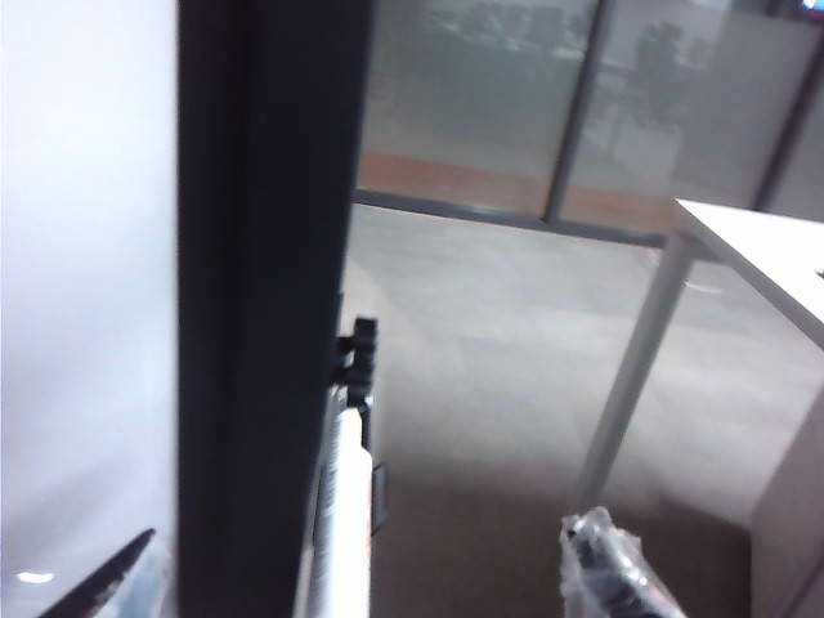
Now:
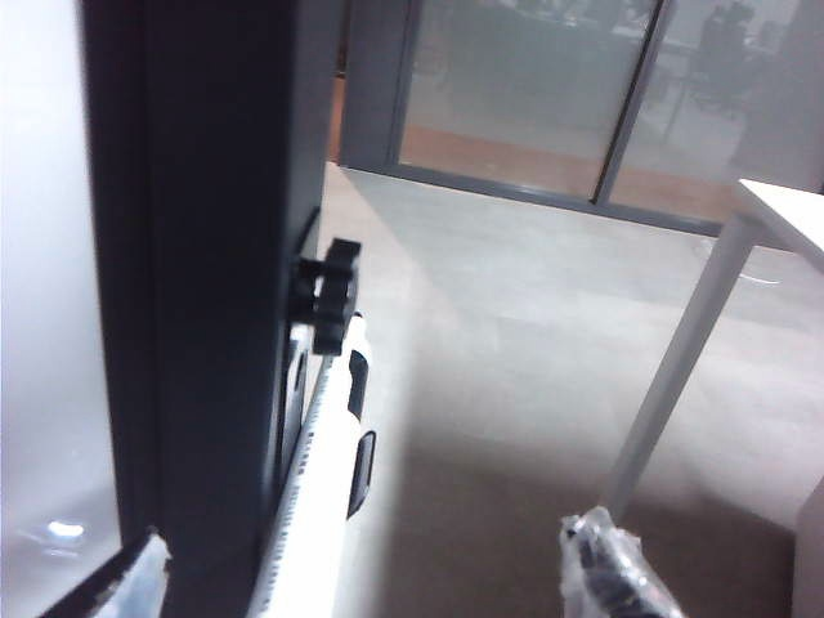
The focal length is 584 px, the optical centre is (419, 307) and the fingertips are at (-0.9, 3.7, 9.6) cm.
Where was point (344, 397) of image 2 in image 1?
[357, 436]
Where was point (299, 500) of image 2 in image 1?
[331, 527]
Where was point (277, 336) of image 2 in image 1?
[324, 402]
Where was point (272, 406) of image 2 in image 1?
[318, 455]
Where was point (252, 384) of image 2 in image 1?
[304, 440]
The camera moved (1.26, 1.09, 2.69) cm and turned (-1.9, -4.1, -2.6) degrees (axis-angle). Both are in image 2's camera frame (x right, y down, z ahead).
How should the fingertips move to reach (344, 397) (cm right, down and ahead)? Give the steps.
In image 1: (357, 436)
Lens distortion: small
Corrected for the turn = (357, 436) rotated by (1.9, 4.1, 2.6) degrees = (394, 413)
Disparity in x = 394 - 344 = 50 px
Pixels from centre = 394 - 419 = -25 px
Depth = (focal length * move right - pixels from centre * move ahead) / disparity = (584 * 1.26 - (-25) * 2.69) / 50 = (735.84 - (-67.25)) / 50 = 803.09 / 50 = 16.1 cm
Right of the camera = (x - centre x) * depth / focal length = (344 - 419) * 16.1 / 584 = -2.1 cm
Down from the camera = (y - centre y) * depth / focal length = (397 - 307) * 16.1 / 584 = 2.5 cm
From the fingertips = (right, down, depth) - fingertips = (-2.1, 2.5, 16.1) - (-0.9, 3.7, 9.6) = (-1.2, -1.2, 6.5) cm
Between the fingers? no
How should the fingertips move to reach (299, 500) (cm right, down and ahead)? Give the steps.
In image 1: (331, 527)
Lens distortion: small
Corrected for the turn = (331, 527) rotated by (1.9, 4.1, 2.6) degrees = (365, 500)
Disparity in x = 365 - 299 = 66 px
Pixels from centre = 365 - 419 = -54 px
Depth = (focal length * move right - pixels from centre * move ahead) / disparity = (584 * 1.26 - (-54) * 2.69) / 66 = (735.84 - (-145.26)) / 66 = 881.1 / 66 = 13.3 cm
Right of the camera = (x - centre x) * depth / focal length = (299 - 419) * 13.3 / 584 = -2.7 cm
Down from the camera = (y - centre y) * depth / focal length = (500 - 307) * 13.3 / 584 = 4.4 cm
From the fingertips = (right, down, depth) - fingertips = (-2.7, 4.4, 13.3) - (-0.9, 3.7, 9.6) = (-1.8, 0.7, 3.7) cm
Between the fingers? no
